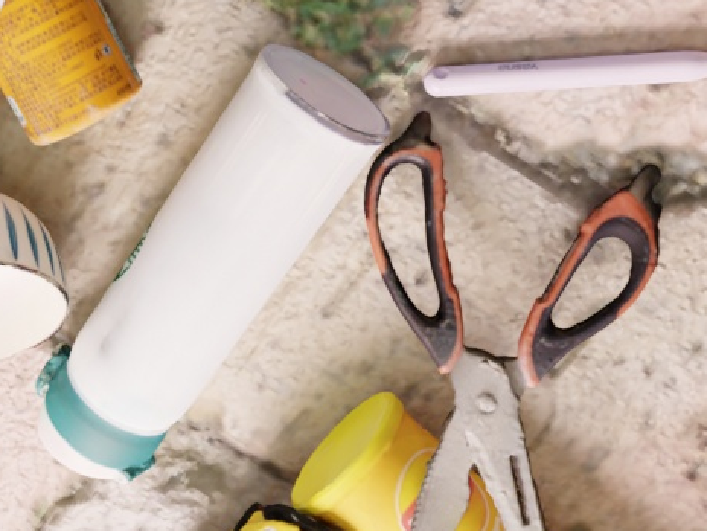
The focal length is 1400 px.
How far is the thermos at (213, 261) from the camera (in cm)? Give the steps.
Edges: (337, 75), (69, 469)
True size parallel to the image plane ≈ 22.1 cm
Size in the image = √((337 − 69)² + (469 − 75)²) = 477 px
Depth = focal length × true size / size in the image = 1400 × 22.1 / 477 = 64.9 cm
